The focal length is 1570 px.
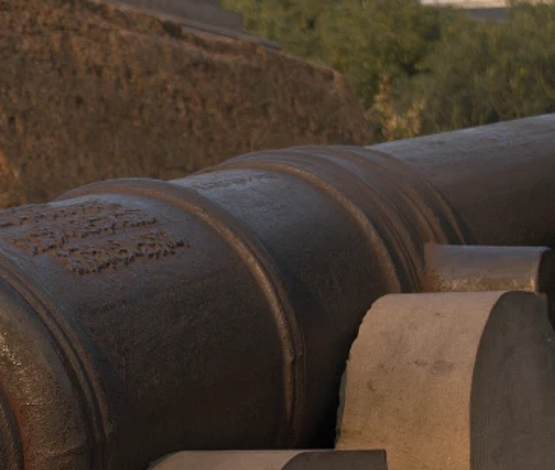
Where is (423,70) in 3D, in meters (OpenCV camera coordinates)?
(1.99, -2.24, 21.53)

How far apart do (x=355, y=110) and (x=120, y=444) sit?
20.6ft

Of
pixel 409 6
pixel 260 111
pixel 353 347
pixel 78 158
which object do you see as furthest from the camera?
pixel 409 6

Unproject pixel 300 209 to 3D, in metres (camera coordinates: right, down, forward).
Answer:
(0.05, -0.06, 3.36)

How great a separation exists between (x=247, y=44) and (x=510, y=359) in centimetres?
484

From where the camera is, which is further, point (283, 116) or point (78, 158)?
point (283, 116)

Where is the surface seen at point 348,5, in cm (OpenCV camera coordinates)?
(106, -343, 2351)

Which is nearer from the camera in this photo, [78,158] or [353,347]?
[353,347]

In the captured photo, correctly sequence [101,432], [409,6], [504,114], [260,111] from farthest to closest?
[409,6] → [504,114] → [260,111] → [101,432]

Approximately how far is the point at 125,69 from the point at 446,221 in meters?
2.90

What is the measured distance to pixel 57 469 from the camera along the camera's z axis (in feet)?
7.31

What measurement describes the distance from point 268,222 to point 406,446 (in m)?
0.52

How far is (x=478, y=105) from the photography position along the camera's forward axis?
1268cm

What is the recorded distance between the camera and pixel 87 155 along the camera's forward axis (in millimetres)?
5883

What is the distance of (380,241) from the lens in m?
3.49

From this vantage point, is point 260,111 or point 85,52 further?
point 260,111

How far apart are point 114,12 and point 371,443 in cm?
391

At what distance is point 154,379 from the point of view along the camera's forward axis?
251cm

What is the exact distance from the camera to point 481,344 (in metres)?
3.05

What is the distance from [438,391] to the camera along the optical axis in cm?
304

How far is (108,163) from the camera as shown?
602 centimetres

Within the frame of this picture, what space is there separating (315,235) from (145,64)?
3.44m

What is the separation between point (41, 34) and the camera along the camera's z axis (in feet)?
19.7
